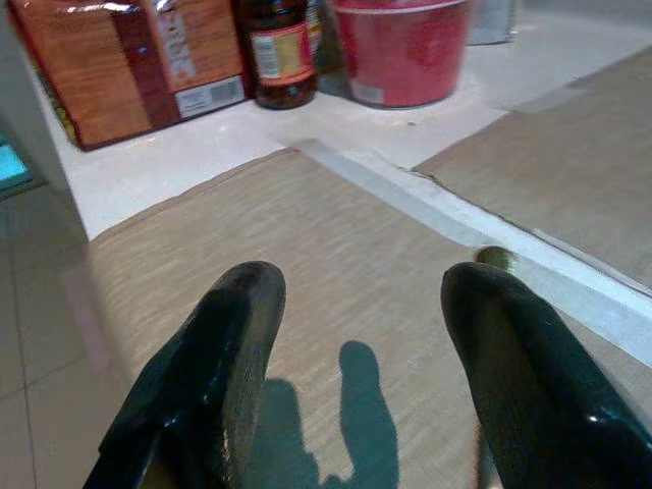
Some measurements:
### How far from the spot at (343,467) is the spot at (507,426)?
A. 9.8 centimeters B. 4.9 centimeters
A. 9.8 centimeters

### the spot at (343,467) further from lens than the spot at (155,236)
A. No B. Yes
A. No

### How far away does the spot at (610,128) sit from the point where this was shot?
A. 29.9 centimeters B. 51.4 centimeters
A. 29.9 centimeters

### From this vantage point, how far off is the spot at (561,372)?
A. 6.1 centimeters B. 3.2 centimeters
A. 6.1 centimeters

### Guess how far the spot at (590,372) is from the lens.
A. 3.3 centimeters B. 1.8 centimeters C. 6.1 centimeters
C. 6.1 centimeters

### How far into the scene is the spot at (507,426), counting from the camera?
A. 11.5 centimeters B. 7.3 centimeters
B. 7.3 centimeters

